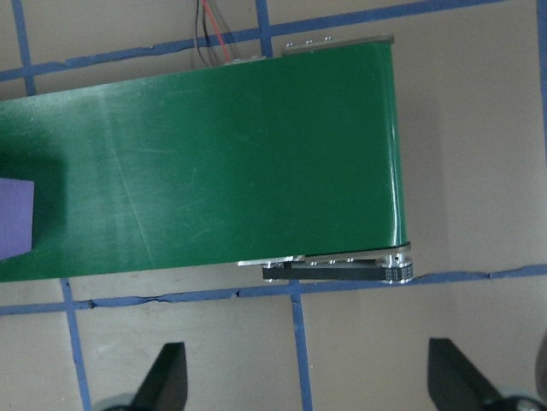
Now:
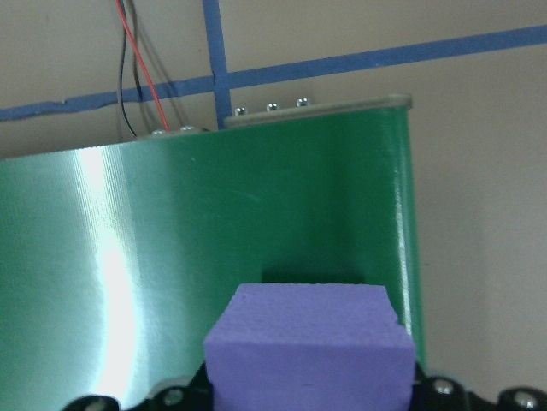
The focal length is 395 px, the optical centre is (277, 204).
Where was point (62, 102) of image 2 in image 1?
[151, 47]
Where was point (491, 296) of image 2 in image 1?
[444, 174]
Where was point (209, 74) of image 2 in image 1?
[257, 26]
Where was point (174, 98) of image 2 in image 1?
[232, 43]
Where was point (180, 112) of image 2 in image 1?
[237, 54]
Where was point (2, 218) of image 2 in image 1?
[137, 117]
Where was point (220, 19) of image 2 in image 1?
out of view
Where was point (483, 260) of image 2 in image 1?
[439, 150]
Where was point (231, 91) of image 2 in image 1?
[272, 38]
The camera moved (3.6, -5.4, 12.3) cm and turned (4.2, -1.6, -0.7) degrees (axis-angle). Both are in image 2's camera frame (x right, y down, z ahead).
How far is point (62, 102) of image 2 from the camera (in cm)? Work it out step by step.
In image 1: (151, 47)
Lens distortion: small
With the camera's turn undone = (151, 47) rotated by (-4.2, 1.6, 0.7) degrees = (168, 79)
Disparity in x = 168 - 62 = 106 px
Pixels from centre = 168 - 277 = -109 px
Depth = (focal length · move right - pixels from centre · move ahead) / disparity = (395 · 3.6 - (-109) · 12.3) / 106 = (1422 - (-1340.7)) / 106 = 2762.7 / 106 = 26.1 cm
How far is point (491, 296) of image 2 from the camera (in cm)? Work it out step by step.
In image 1: (444, 174)
Lens distortion: small
With the camera's turn undone = (444, 174) rotated by (-4.2, 1.6, 0.7) degrees = (457, 205)
Disparity in y = 205 - 296 = -91 px
Pixels from centre = 205 - 204 = 1 px
Depth = (focal length · move down - pixels from centre · move ahead) / disparity = (395 · (-5.4) - 1 · 12.3) / (-91) = (-2133 - 12.3) / (-91) = -2145.3 / (-91) = 23.6 cm
